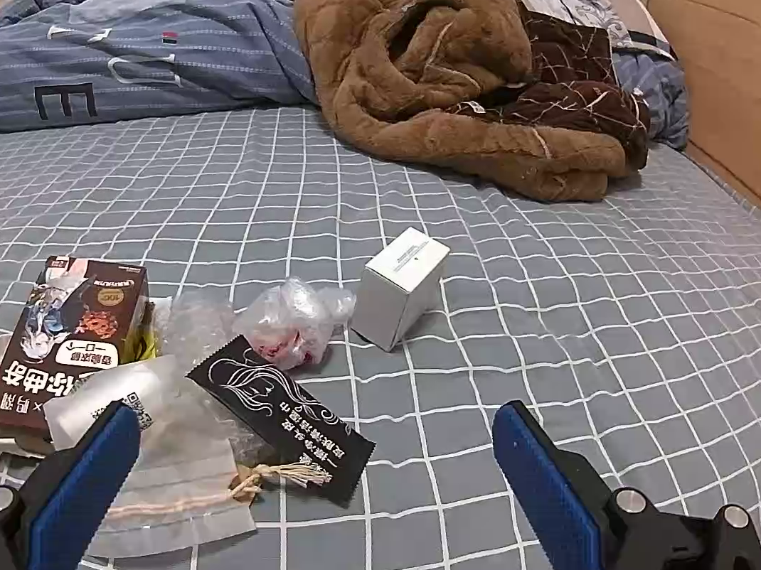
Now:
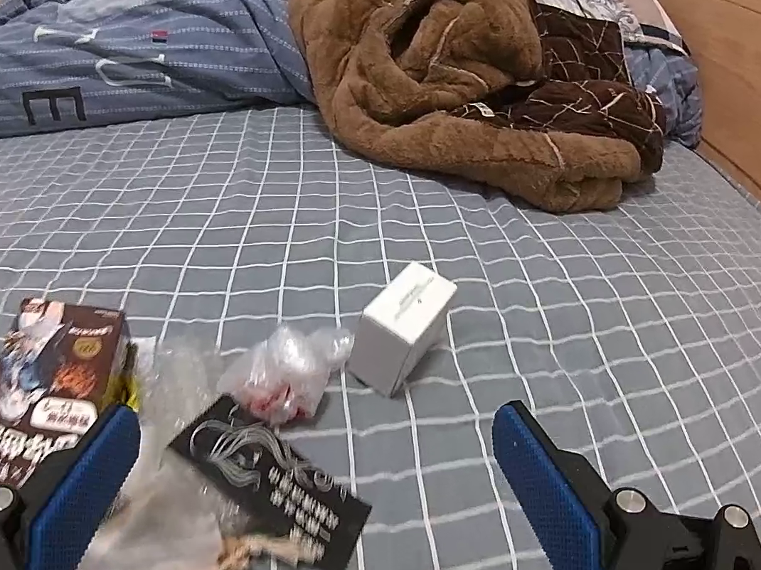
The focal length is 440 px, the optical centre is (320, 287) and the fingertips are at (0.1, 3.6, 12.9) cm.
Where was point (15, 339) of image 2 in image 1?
[40, 290]
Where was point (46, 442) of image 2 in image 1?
[68, 379]
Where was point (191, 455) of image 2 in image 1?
[209, 381]
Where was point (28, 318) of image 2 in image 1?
[54, 272]
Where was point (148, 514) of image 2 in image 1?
[165, 440]
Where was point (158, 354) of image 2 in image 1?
[174, 310]
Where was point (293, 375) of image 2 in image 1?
[302, 321]
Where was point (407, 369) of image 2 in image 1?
[404, 327]
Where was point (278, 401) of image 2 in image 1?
[287, 348]
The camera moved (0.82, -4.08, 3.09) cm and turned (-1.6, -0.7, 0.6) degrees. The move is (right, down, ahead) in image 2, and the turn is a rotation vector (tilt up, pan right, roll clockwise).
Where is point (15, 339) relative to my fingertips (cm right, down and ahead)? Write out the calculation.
Same point in image 1: (40, 290)
Lens distortion: too large to triangulate
Depth by eye ≈ 25.7 cm
Right of the camera ≈ -21.8 cm
Down from the camera ≈ 3.7 cm
Offset = (right, down, depth) - fingertips = (-21.8, 3.7, 25.7) - (0.1, 3.6, 12.9) = (-21.9, 0.1, 12.8) cm
If I closed now, would that point be between the fingertips? no
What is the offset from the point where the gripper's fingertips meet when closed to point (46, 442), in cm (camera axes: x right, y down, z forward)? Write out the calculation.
Same point in image 1: (68, 379)
Lens distortion: too large to triangulate
Depth by eye ≈ 21.6 cm
Right of the camera ≈ -16.6 cm
Down from the camera ≈ 9.4 cm
Offset = (right, down, depth) - fingertips = (-16.6, 9.4, 21.6) - (0.1, 3.6, 12.9) = (-16.7, 5.8, 8.7) cm
If I closed now, would that point be between the fingertips? no
